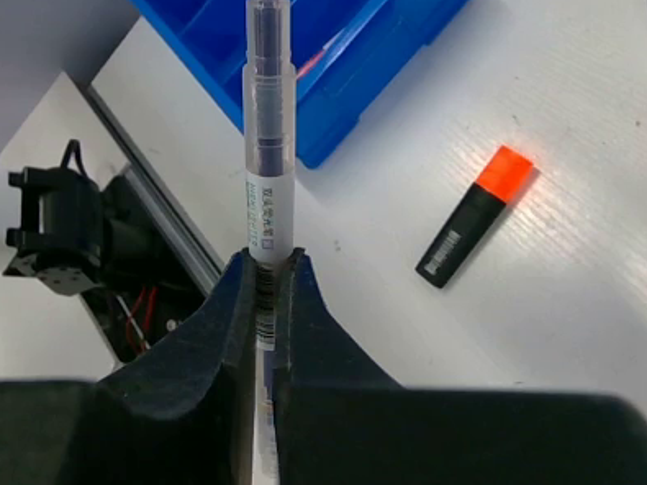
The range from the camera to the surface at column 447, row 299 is 0.447 meters.
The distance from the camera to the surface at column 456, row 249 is 0.438 meters.
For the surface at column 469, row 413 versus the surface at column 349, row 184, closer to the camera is the surface at column 469, row 413.
